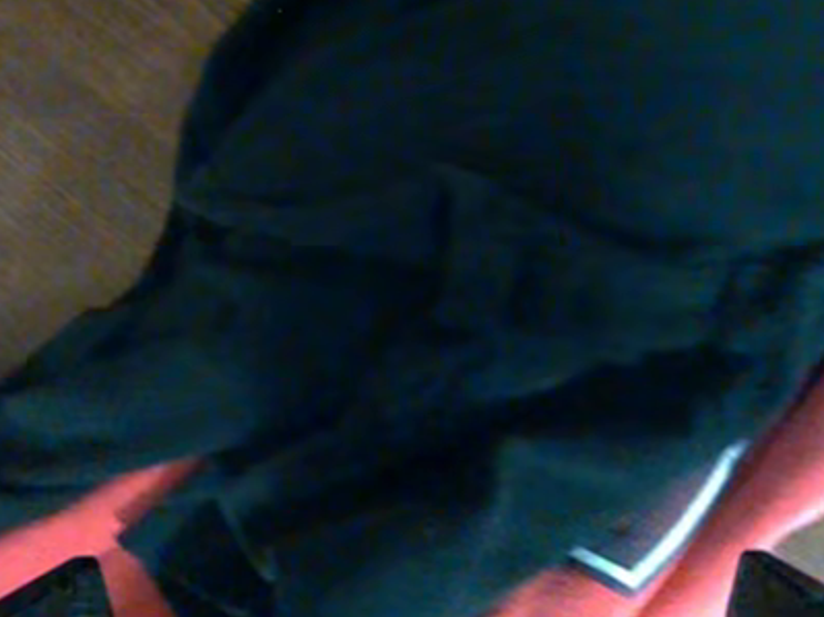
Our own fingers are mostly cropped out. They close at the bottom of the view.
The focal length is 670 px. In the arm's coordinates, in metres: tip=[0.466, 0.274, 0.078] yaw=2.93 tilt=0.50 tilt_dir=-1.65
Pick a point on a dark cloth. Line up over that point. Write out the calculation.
Dark cloth: at (562, 197)
Going straight down, the gripper lands at: (429, 548)
Error right in the picture ≈ 0.025 m
Error up in the picture ≈ 0.068 m
Picture right, in the arm's axes = (cos(yaw), sin(yaw)) = (cos(2.93), sin(2.93)) = (-0.978, 0.210)
Picture up, in the arm's axes = (-sin(yaw), cos(yaw)) = (-0.210, -0.978)
Move = error right × picture right + error up × picture up = 0.025 × (-0.978, 0.210) + 0.068 × (-0.210, -0.978) = (-0.039, -0.061) m
Target = tip + move = (0.466, 0.274) + (-0.039, -0.061) = (0.427, 0.213) m
Distance to move = √((-0.039)² + (-0.061)²) = 0.072 m
Lined up to begin with (within 0.02 m)? 0.072 ≥ 0.02, so no
